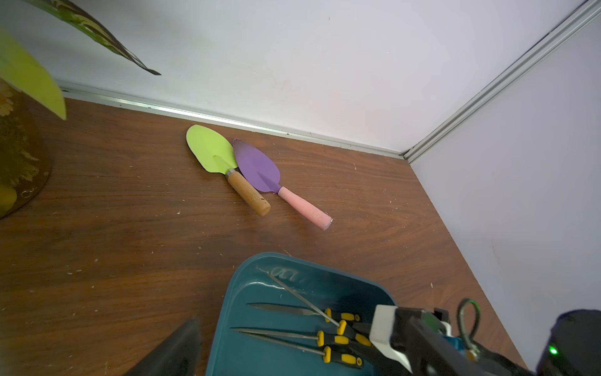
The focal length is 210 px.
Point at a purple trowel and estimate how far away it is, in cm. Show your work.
Location: (259, 170)
Opposite edges: (232, 144), (316, 225)
Size in the image = √((316 - 232)² + (225 - 144)²) = 117 px
True size ≈ 19.4 cm
Depth = focal length · true size / size in the image = 210 · 19.4 / 117 = 34.8 cm
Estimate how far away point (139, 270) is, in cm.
23.4
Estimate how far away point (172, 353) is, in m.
0.064
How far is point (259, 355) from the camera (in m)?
0.247
